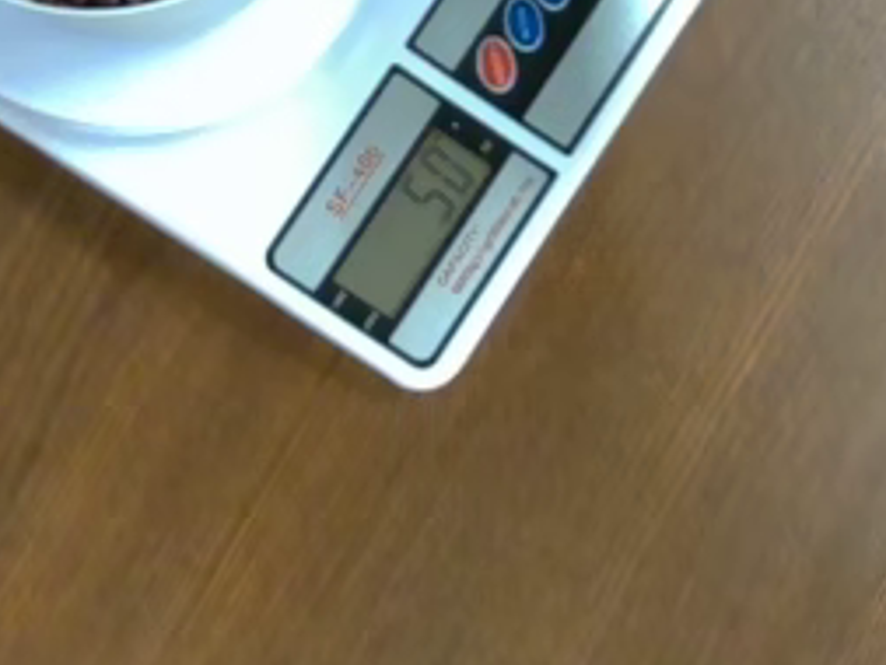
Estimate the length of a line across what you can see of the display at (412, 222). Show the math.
True size ≈ 5.2 cm
Edges: (361, 300), (464, 145)
Size in pixels = √((464 − 361)² + (300 − 145)²) = 186 px
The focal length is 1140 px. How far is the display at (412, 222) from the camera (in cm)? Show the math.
Depth = focal length × true size ÷ size in pixels = 1140 × 5.2 ÷ 186 = 31.9 cm
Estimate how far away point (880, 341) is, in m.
0.329
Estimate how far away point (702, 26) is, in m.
0.341
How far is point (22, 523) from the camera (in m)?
0.332
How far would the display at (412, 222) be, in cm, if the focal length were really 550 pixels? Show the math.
Depth = focal length × true size ÷ size in pixels = 550 × 5.2 ÷ 186 = 15.4 cm
